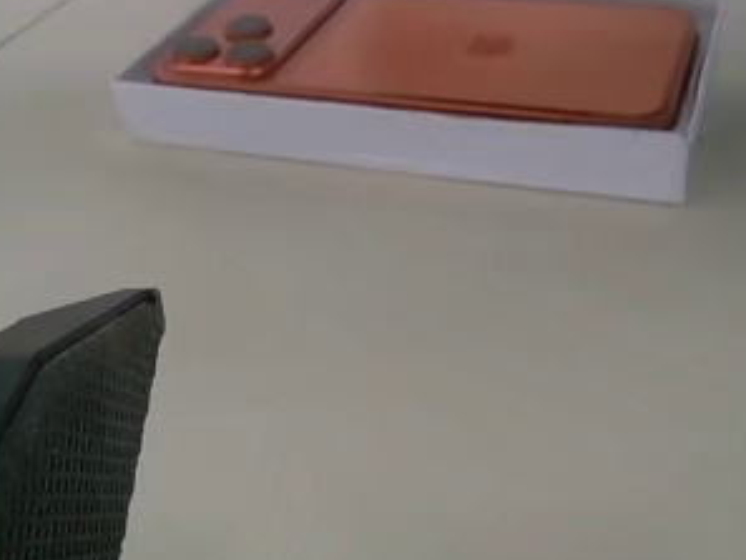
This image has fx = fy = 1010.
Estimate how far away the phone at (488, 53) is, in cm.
31.7
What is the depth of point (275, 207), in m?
0.273
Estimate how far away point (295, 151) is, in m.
0.292
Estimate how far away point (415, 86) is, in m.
0.280
